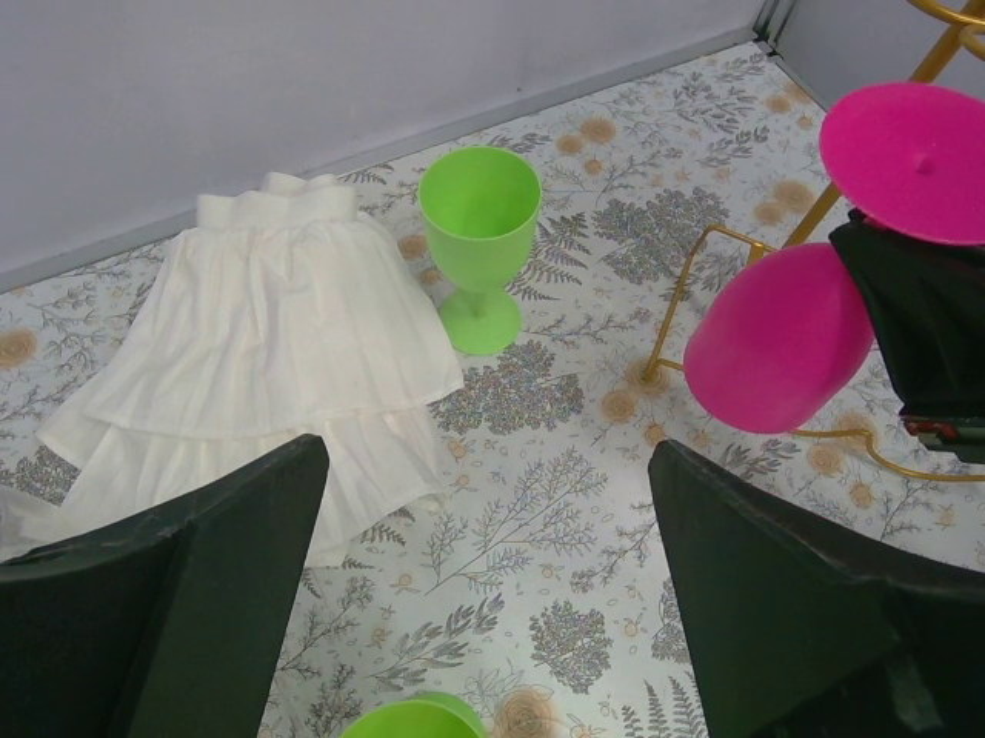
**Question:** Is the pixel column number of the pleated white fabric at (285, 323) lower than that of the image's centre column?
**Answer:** yes

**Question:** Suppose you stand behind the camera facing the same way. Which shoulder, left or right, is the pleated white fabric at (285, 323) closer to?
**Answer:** left

